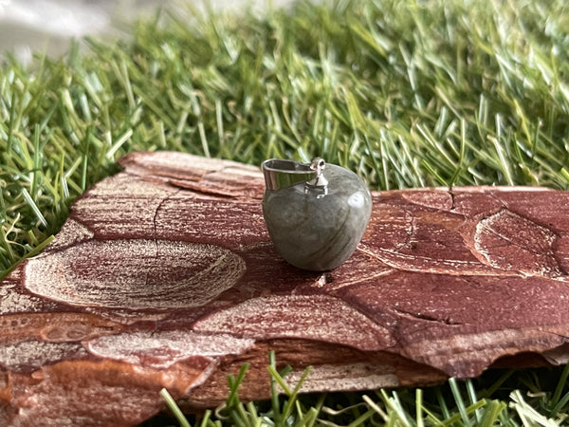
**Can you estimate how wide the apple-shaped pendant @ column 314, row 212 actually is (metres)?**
0.020 metres.

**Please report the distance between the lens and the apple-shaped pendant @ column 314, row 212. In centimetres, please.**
17.3 centimetres.

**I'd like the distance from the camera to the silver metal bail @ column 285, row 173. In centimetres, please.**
17.4 centimetres.

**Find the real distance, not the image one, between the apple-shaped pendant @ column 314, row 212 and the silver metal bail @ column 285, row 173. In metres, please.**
0.009 metres.

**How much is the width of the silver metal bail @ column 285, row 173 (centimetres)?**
0.5 centimetres.

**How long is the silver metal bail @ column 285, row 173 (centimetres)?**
1.0 centimetres.

